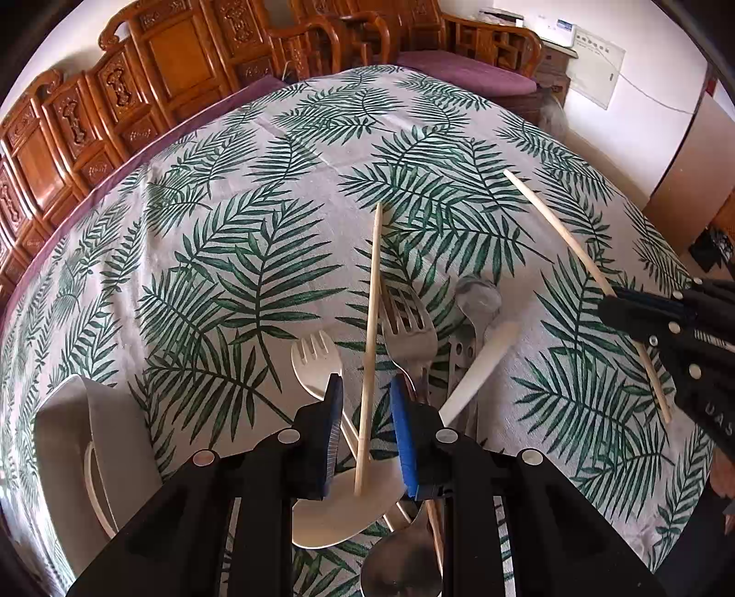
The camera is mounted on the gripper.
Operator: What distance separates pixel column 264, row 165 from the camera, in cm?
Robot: Around 25.1 centimetres.
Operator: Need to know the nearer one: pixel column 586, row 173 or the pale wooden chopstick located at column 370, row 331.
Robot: The pale wooden chopstick located at column 370, row 331 is in front.
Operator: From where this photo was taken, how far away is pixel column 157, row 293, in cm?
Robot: It's 18.7 centimetres away.
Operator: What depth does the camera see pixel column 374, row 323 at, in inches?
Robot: Looks like 6.0 inches.
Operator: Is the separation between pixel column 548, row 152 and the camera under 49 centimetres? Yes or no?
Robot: yes
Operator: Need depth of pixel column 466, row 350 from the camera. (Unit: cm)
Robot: About 15.3 centimetres from the camera.
